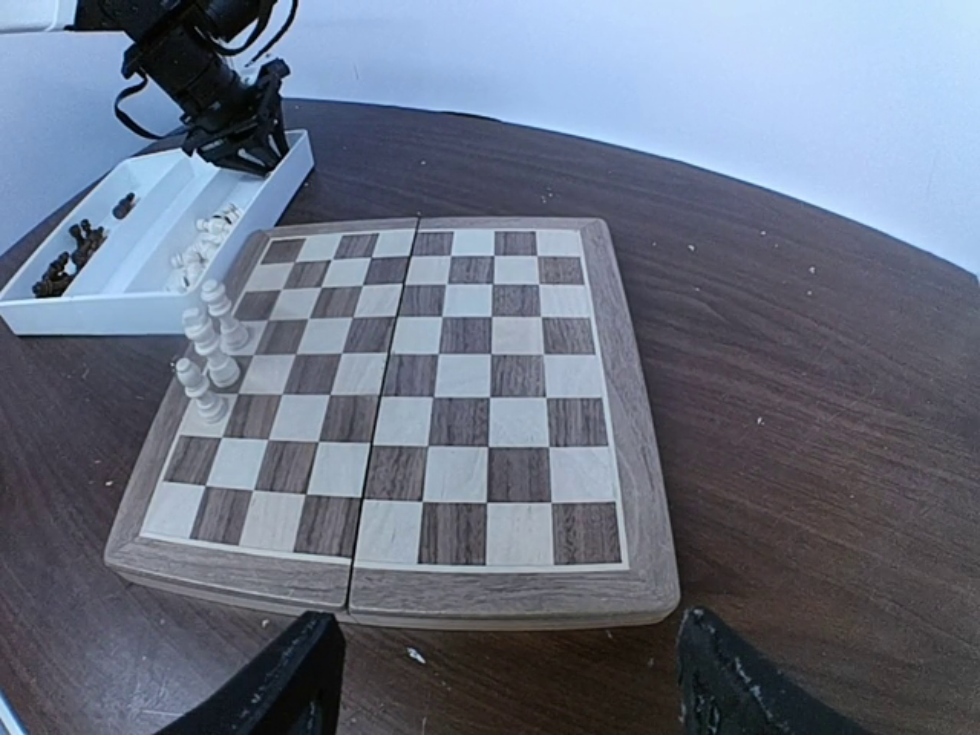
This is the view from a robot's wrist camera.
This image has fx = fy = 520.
[request] Homework: in the wrist camera image, how far above or below the gripper axis is the white tray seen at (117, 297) (cm)?
[reply] up 0.5 centimeters
[request] Need to know: does aligning with the board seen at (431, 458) require a leftward move of the jaws?
[reply] yes
[request] How far forward of the tool tip is the board, along the tool axis (cm)?
[reply] 14.6 centimeters
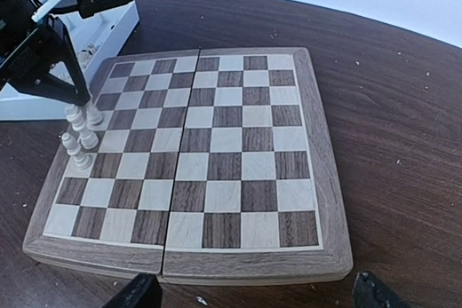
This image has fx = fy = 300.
[request] Need to know: does aligning with the board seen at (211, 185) require a leftward move of the jaws?
[reply] yes
[request] How far forward of the tool tip is the board, along the tool axis (cm)?
[reply] 14.9 centimeters
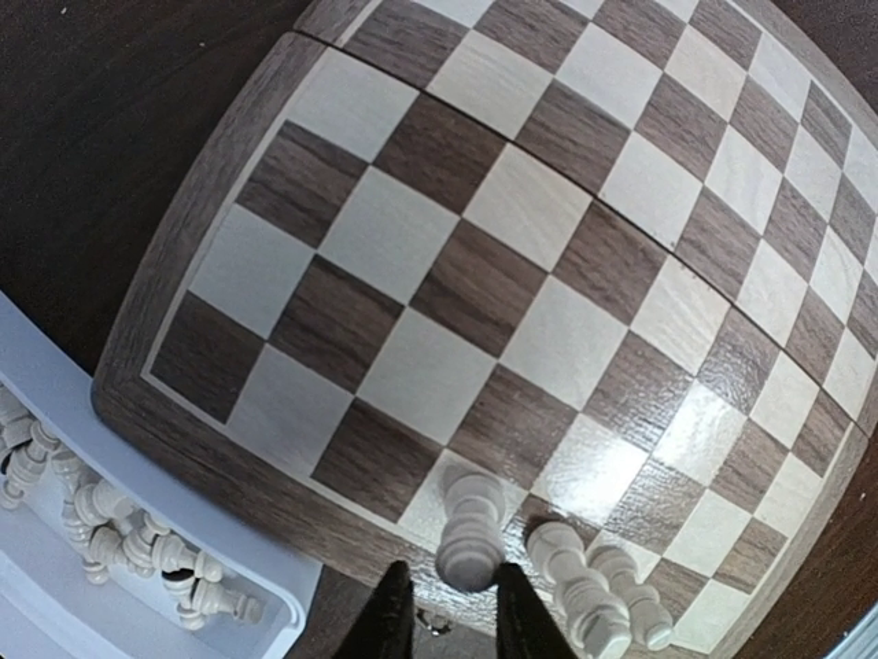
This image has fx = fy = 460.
[request] Need to know: does aligning with the cream-white rook seen at (598, 623) require a leftward move of the jaws?
[reply] no
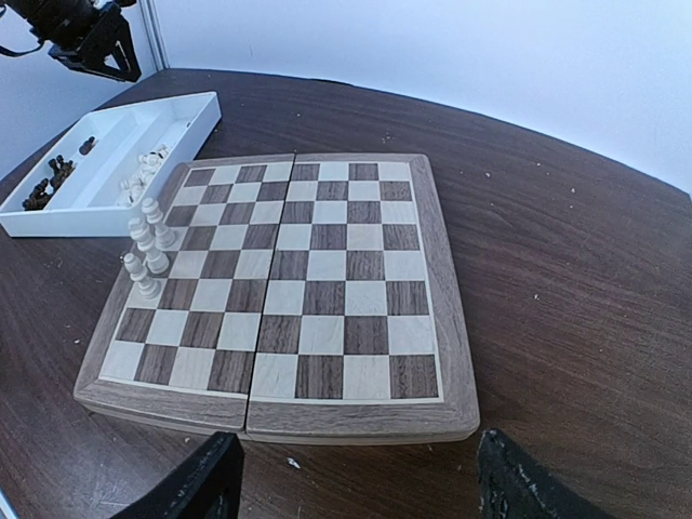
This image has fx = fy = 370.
[request] Need to know: does aligning with the board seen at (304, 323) require a leftward move of the jaws?
[reply] yes
